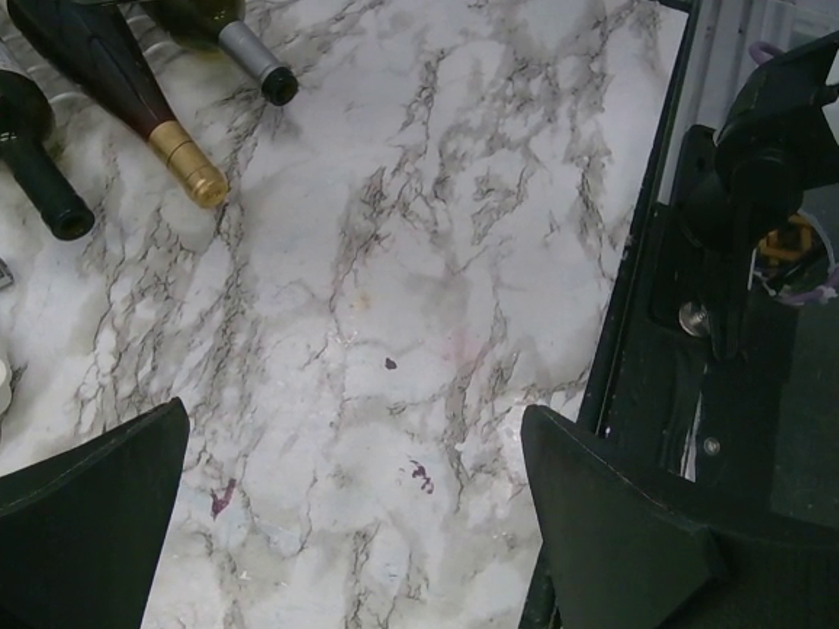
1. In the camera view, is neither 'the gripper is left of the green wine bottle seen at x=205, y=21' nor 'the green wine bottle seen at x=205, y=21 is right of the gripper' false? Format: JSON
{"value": "no"}
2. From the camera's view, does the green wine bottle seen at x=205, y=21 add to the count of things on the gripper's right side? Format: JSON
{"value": "no"}
